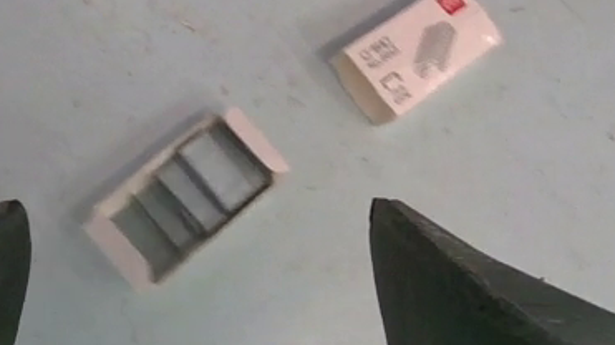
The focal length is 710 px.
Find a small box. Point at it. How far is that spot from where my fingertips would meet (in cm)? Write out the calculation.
Where the fingertips would meet: pixel (198, 216), depth: about 14.9 cm
Small box: pixel (438, 37), depth: about 25.4 cm
Forward = object depth - fingertip depth = 25.4 - 14.9 = 10.5 cm
Right of the fingertips: about 8.5 cm
Down from the fingertips: about -5.1 cm
Total distance = sqrt(forward^2 + right^2 + down^2) = sqrt(10.5^2 + 8.5^2 + (-5.1)^2) = 14.4 cm
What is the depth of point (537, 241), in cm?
25.3
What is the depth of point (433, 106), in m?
0.265
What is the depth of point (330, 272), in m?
0.243
